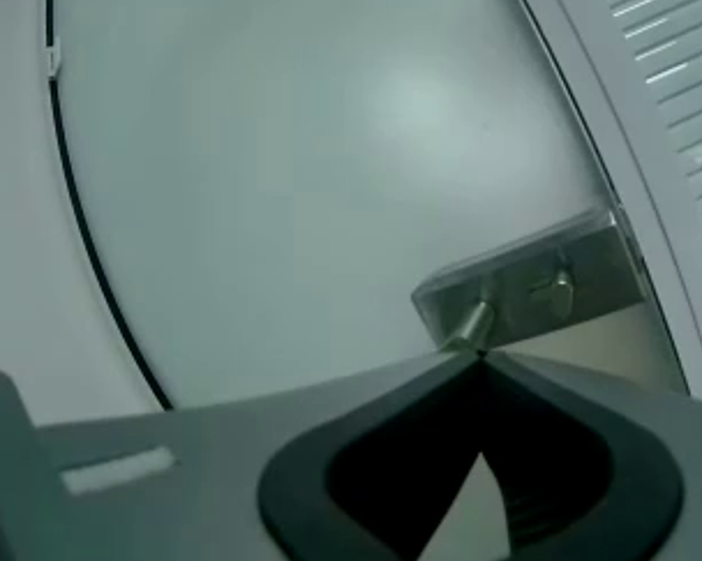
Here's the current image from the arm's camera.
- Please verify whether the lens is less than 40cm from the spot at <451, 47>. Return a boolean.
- true
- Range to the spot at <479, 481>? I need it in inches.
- 16.2in
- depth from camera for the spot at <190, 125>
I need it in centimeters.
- 44.0cm
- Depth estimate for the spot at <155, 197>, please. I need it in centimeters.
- 52.8cm
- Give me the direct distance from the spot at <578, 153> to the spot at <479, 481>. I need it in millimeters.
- 404mm
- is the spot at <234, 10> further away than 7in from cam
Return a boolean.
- true
